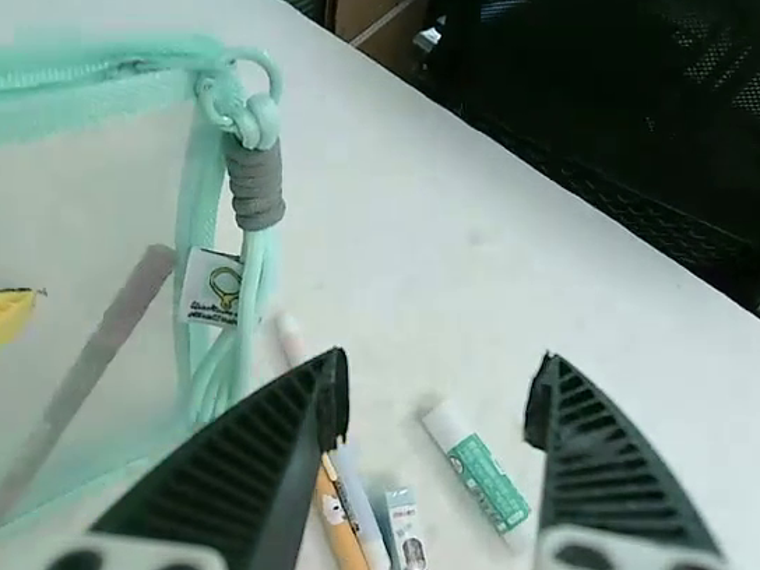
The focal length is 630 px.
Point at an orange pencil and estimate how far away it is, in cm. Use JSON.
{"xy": [345, 538], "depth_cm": 29.2}
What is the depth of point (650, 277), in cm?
45.2
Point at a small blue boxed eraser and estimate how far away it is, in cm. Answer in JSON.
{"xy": [407, 560], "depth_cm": 28.6}
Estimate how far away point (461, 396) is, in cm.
36.1
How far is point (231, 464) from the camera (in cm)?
8.9
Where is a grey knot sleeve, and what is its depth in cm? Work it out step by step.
Position in the image: (256, 182)
Edge pixels: (229, 186), (280, 181)
Span in pixels = √((280 − 229)² + (186 − 181)²) = 51 px
Physical span ≈ 1.6 cm
Distance = focal length × physical span / span in pixels = 630 × 1.6 / 51 = 19.8 cm
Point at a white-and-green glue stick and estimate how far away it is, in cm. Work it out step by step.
Position in the image: (477, 467)
Edge pixels: (463, 481), (495, 459)
Span in pixels = √((495 − 463)² + (481 − 459)²) = 39 px
Physical span ≈ 2.0 cm
Distance = focal length × physical span / span in pixels = 630 × 2.0 / 39 = 32.3 cm
